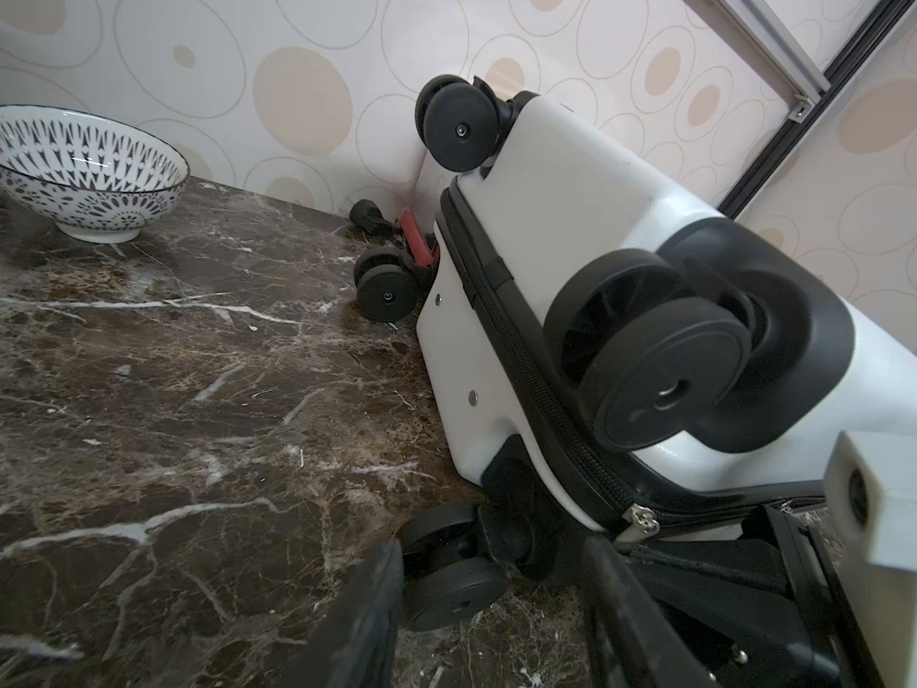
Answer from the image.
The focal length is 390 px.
Query: Along the hand's own axes, what displacement gets it to the black spinner wheel at pixel [461, 116] (centimeters)?
Result: Left by 1.9 cm, up by 9.8 cm, forward by 23.4 cm
Query: how far do the fingers have to go forward to get to the black caster at pixel [385, 278]
In centimeters, please.
Result: About 26.5 cm
Query: Identify whether the black caster at pixel [385, 278] is left or right of the gripper in the image.
Result: Left
